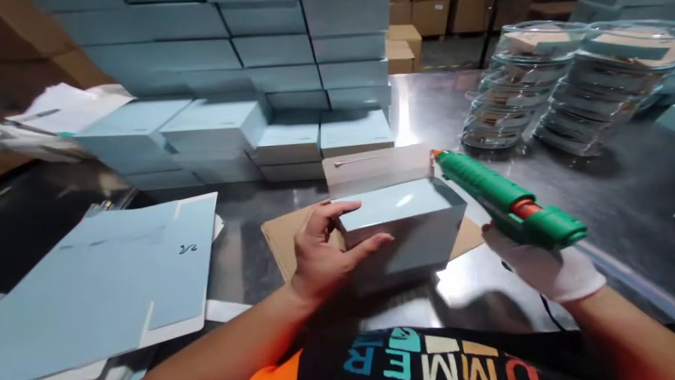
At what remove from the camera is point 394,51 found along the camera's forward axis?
1.685m

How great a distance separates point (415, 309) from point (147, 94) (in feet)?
2.544

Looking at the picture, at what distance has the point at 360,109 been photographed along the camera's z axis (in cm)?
59.7

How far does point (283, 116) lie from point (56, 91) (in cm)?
74.4

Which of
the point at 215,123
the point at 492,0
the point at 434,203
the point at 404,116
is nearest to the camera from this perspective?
the point at 434,203

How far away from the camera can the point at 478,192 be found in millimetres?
242

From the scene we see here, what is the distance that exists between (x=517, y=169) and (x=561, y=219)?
492mm

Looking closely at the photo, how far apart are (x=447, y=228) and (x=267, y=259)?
0.376 m

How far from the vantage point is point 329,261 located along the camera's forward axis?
0.924ft

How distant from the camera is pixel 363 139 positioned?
0.500m

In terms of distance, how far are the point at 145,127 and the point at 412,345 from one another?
1.916 ft

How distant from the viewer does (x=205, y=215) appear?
52.2 cm

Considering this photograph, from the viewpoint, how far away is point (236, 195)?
0.648 meters

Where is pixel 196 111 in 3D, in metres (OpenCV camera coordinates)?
(-0.266, -0.202, 0.550)

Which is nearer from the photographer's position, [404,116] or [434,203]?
[434,203]

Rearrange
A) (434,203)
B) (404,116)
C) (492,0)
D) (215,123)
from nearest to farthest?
(434,203)
(215,123)
(492,0)
(404,116)

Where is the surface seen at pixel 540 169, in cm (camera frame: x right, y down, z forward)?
(46.5, -6.0, 56.6)

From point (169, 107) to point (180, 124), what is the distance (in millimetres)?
123

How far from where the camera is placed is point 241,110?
20.62 inches

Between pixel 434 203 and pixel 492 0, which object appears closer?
pixel 434 203

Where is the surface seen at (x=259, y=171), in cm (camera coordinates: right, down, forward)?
(-16.5, -5.5, 61.1)

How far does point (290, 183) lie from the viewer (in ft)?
2.298
